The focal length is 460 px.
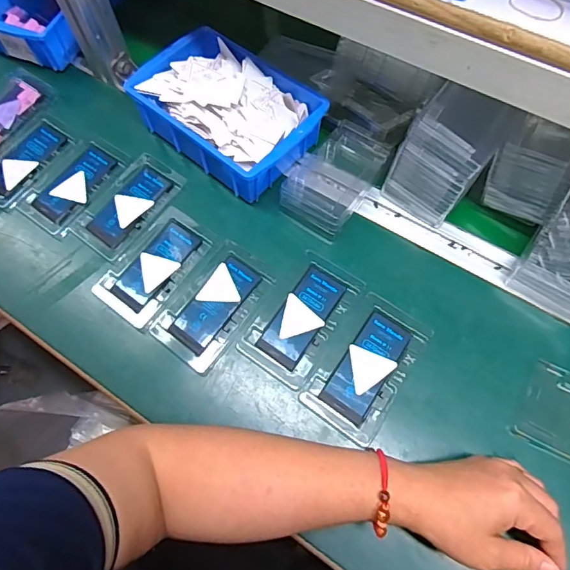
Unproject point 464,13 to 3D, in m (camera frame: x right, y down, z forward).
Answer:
(0.123, -0.186, 0.307)

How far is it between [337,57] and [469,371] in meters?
0.386

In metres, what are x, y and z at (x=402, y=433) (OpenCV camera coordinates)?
(0.104, 0.131, 0.426)

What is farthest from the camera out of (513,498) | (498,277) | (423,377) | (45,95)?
(45,95)

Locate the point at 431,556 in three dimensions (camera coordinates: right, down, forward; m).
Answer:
(0.118, 0.219, 0.395)

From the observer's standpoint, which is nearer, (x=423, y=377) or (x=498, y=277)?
(x=423, y=377)

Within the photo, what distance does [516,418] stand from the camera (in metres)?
0.432

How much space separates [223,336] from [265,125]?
0.224 m

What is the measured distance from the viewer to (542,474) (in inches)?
16.33

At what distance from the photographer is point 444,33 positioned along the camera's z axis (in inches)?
12.90

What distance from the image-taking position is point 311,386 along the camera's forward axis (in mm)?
438

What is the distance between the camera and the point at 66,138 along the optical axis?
54.3cm

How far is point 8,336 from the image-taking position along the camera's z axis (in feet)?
3.621

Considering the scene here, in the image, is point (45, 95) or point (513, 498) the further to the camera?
point (45, 95)

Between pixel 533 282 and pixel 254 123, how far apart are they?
0.321m

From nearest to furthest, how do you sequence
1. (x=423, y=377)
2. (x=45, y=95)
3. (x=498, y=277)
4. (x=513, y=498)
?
(x=513, y=498) < (x=423, y=377) < (x=498, y=277) < (x=45, y=95)

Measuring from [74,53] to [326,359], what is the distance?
516 millimetres

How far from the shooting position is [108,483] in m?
0.312

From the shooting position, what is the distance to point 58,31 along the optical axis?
0.547 meters

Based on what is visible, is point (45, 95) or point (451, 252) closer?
point (451, 252)

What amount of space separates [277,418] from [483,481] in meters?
0.172

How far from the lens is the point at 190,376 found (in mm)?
440

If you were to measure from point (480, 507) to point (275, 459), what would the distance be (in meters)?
0.151
